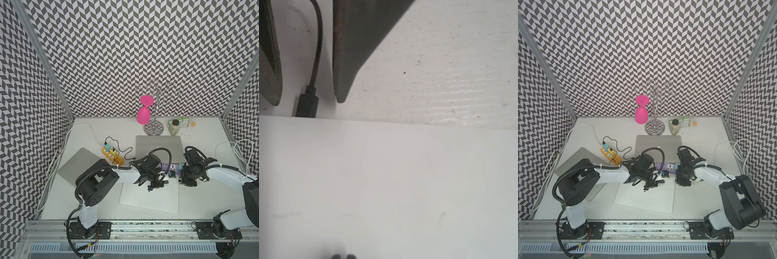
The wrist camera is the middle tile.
Guess how far the white laptop at (435, 209) is from the lens.
A. 0.11 meters
B. 0.06 meters
C. 0.19 meters
-> A
Is the spot at pixel (489, 121) more than 0.2 meters from where the picture was taken?
A. No
B. Yes
-> A
Give the depth of the spot at pixel (470, 60) relative to the camera.
A. 0.25 meters
B. 0.42 meters
C. 0.09 meters
D. 0.15 meters
-> D
Find the depth of the spot at pixel (475, 55).
A. 0.15 meters
B. 0.10 meters
C. 0.32 meters
D. 0.22 meters
-> A
As seen in the photo, which lies farther from the camera: the spot at pixel (445, 0) or the spot at pixel (475, 192)?
A. the spot at pixel (475, 192)
B. the spot at pixel (445, 0)
-> B
Quick check: how far is the spot at pixel (501, 120) from the spot at pixel (475, 55)?
A. 0.07 meters
B. 0.01 meters
C. 0.02 meters
D. 0.04 meters
-> D
quick q: the spot at pixel (501, 120) under 0.34 meters from the cam?
A. No
B. Yes
-> B
